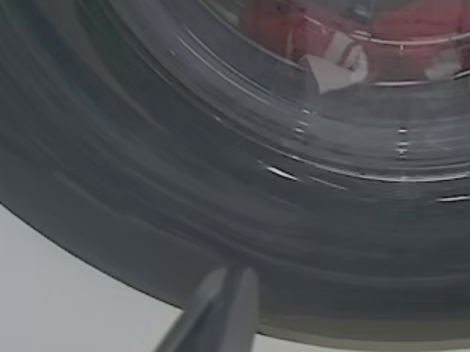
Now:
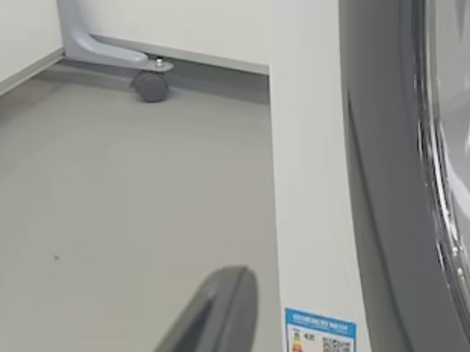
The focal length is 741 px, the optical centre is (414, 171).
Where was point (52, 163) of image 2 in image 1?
out of view
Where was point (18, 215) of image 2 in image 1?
out of view
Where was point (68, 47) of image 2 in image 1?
out of view
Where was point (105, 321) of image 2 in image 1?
out of view
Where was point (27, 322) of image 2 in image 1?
out of view
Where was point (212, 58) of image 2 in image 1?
out of view
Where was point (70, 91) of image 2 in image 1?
out of view
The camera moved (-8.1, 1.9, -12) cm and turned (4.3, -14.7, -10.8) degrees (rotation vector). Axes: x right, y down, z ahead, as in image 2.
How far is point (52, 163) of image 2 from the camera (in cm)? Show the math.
Match in image 1: out of view, so can't triangulate
Depth by eye ~ 102.9 cm
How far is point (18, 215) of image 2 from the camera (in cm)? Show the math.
Match in image 1: out of view, so can't triangulate
Depth by eye ~ 92.6 cm
